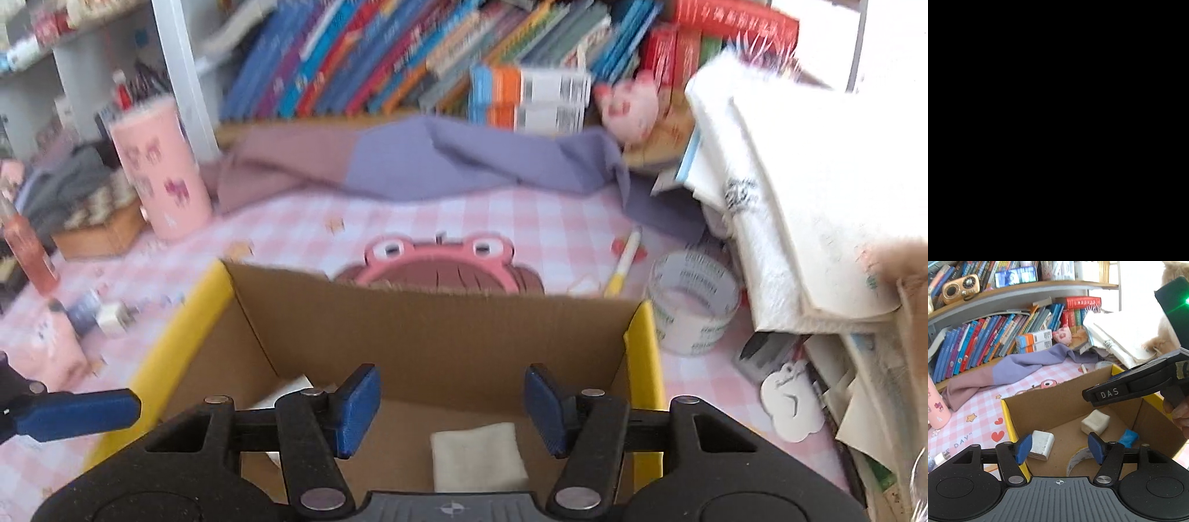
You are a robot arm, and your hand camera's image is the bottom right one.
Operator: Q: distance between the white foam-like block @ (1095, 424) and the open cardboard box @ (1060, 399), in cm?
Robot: Approximately 8.6 cm.
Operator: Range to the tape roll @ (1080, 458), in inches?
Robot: Approximately 9.7 in.
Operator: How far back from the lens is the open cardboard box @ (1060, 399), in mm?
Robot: Approximately 291 mm.
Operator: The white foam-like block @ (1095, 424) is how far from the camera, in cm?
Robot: Approximately 28.7 cm.
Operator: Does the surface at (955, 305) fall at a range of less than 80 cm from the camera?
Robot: Yep.
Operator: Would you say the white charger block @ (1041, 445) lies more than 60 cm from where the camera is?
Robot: Nope.
